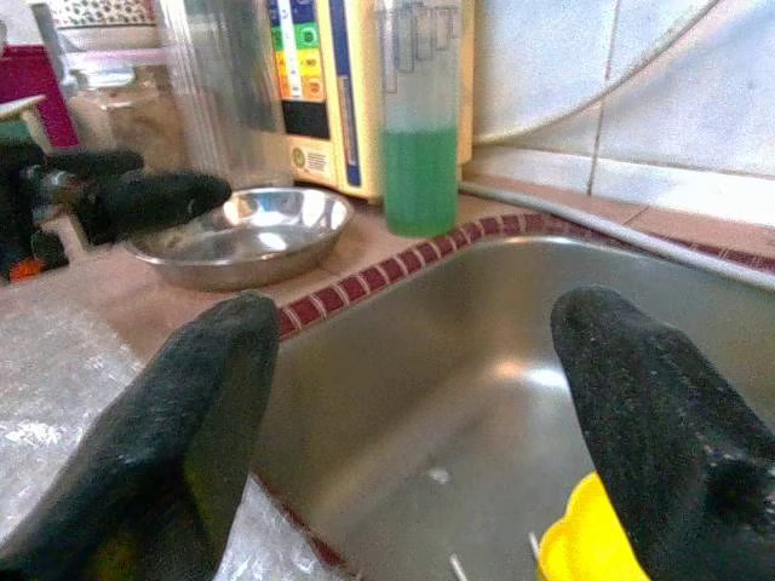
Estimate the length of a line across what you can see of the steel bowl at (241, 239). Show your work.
Physical span: about 14.5 cm
Edge pixels: (149, 263), (352, 212)
Apparent span = sqrt((352 - 149)^2 + (263 - 212)^2) = 209 px
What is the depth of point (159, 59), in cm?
42.8
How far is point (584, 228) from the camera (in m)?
0.396
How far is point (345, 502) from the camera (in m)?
0.343
